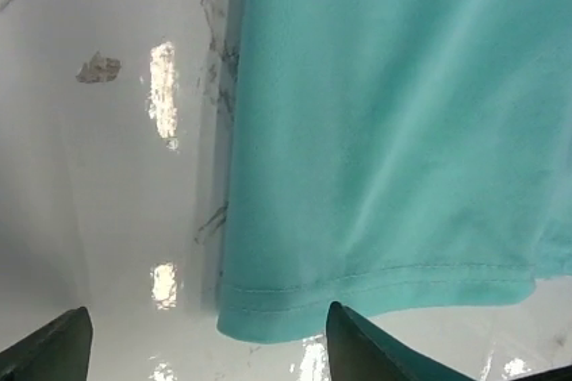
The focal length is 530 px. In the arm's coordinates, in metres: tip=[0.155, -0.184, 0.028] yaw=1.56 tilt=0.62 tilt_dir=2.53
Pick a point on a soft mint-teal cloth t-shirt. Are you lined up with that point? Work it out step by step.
Soft mint-teal cloth t-shirt: pixel (434, 153)
Where the gripper would land if lowered vertically: (182, 294)
Offset right in the image ≈ 0.087 m
Offset up in the image ≈ 0.039 m
Image right, in the arm's axes = (cos(yaw), sin(yaw)) = (cos(1.56), sin(1.56)) = (0.011, 1.000)
Image up, in the arm's axes = (-sin(yaw), cos(yaw)) = (-1.000, 0.011)
Move = offset right × image right + offset up × image up = 0.087 × (0.011, 1.000) + 0.039 × (-1.000, 0.011) = (-0.038, 0.087) m
Target = tip + move = (0.155, -0.184) + (-0.038, 0.087) = (0.117, -0.097) m
Distance to move = √((-0.038)² + 0.087²) = 0.095 m
Lined up (within 0.02 m)? 0.095 ≥ 0.02, so no
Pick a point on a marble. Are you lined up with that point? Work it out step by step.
Marble: pixel (4, 104)
Where the gripper would land if lowered vertically: (182, 294)
Offset right in the image ≈ -0.044 m
Offset up in the image ≈ 0.060 m
Image right, in the arm's axes = (cos(yaw), sin(yaw)) = (cos(1.56), sin(1.56)) = (0.011, 1.000)
Image up, in the arm's axes = (-sin(yaw), cos(yaw)) = (-1.000, 0.011)
Move = offset right × image right + offset up × image up = -0.044 × (0.011, 1.000) + 0.060 × (-1.000, 0.011) = (-0.060, -0.043) m
Target = tip + move = (0.155, -0.184) + (-0.060, -0.043) = (0.095, -0.227) m
Distance to move = √((-0.060)² + (-0.043)²) = 0.074 m
Lined up (within 0.02 m)? 0.074 ≥ 0.02, so no
